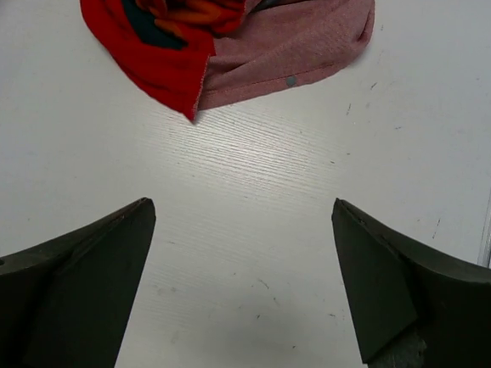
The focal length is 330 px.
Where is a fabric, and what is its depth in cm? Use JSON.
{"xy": [206, 33], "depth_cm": 40.4}
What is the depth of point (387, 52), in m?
0.42
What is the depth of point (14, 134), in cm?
40.0
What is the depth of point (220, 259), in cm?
38.0
